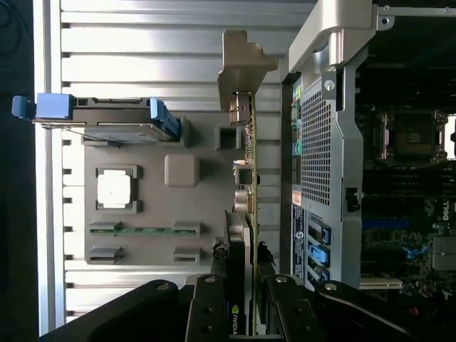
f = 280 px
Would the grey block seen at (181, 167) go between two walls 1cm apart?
no
